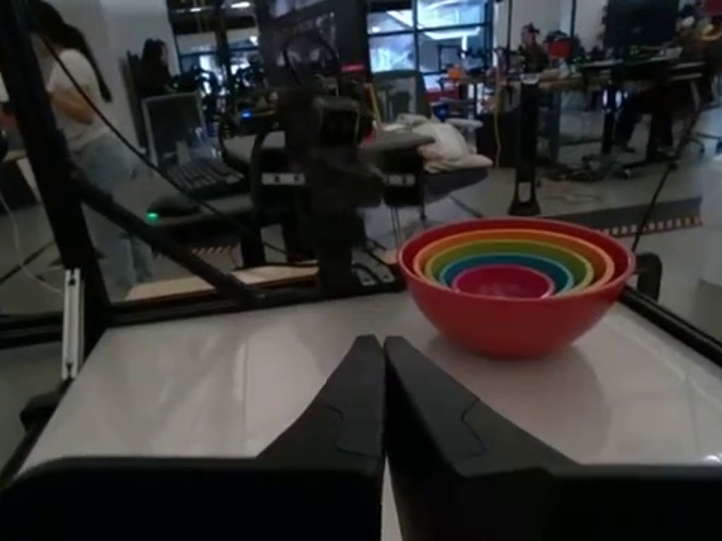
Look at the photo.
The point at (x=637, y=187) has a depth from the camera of 391 cm.
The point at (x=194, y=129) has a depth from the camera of 338 cm.
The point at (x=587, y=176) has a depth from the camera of 411 cm.
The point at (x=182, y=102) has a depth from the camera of 332 cm.
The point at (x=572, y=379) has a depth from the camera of 53 cm.
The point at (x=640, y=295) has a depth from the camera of 65 cm.
